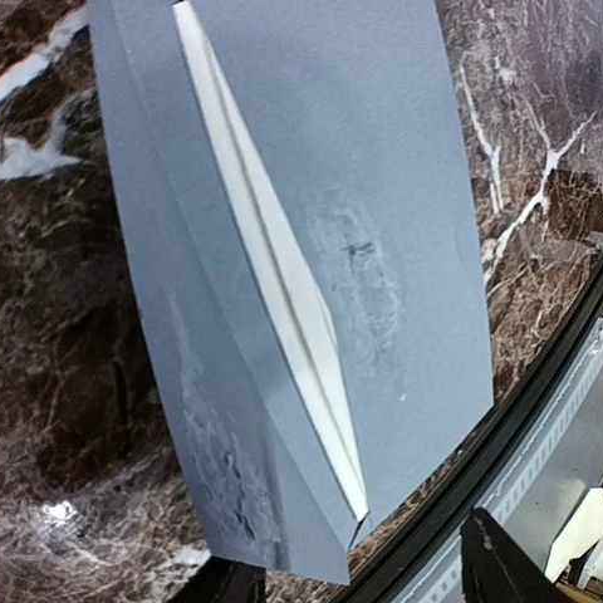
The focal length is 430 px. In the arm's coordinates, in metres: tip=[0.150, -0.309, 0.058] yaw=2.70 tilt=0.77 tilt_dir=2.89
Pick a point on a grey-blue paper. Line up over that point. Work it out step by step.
Grey-blue paper: at (367, 138)
Where the gripper would land: (275, 462)
Offset right in the image ≈ 0.044 m
Offset up in the image ≈ 0.091 m
Image right, in the arm's axes = (cos(yaw), sin(yaw)) = (cos(2.70), sin(2.70)) = (-0.904, 0.427)
Image up, in the arm's axes = (-sin(yaw), cos(yaw)) = (-0.427, -0.904)
Move = offset right * image right + offset up * image up = 0.044 * (-0.904, 0.427) + 0.091 * (-0.427, -0.904) = (-0.079, -0.063) m
New position = tip + move = (0.150, -0.309) + (-0.079, -0.063) = (0.071, -0.372) m
Distance to move = sqrt((-0.079)^2 + (-0.063)^2) = 0.101 m
Lined up to begin with (within 0.02 m)? 0.101 >= 0.02, so no
